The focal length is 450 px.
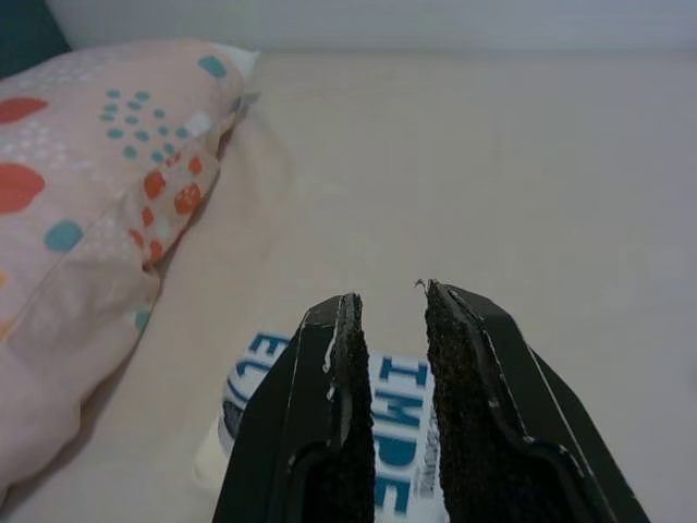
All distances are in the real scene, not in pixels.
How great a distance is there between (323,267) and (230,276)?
0.103 metres

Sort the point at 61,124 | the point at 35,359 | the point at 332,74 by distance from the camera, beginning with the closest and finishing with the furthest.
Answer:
the point at 35,359
the point at 61,124
the point at 332,74

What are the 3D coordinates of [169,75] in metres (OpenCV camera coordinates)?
(-0.225, -0.235, 0.551)

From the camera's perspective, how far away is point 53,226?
37.1 centimetres

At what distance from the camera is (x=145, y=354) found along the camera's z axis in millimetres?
427

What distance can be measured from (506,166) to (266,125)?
374mm

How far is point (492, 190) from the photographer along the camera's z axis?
553 mm

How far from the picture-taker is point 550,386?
66 millimetres

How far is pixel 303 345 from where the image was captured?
7.7 centimetres

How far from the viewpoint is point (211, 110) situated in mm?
589

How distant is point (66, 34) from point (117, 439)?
0.970 meters

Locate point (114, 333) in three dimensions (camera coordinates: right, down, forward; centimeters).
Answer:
(-21.4, 6.3, 40.4)

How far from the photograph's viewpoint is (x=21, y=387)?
0.320m

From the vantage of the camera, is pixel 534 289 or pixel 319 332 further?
pixel 534 289

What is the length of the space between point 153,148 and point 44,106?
0.108m

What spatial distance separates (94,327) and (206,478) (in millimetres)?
161

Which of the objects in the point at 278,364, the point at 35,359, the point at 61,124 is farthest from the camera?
the point at 61,124

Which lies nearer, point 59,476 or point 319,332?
point 319,332

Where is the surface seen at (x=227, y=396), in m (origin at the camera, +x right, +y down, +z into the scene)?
(-0.105, 0.112, 0.378)

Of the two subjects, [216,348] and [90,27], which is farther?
[90,27]

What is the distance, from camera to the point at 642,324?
40.2 cm

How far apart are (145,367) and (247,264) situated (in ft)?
0.485

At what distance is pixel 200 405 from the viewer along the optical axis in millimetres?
384
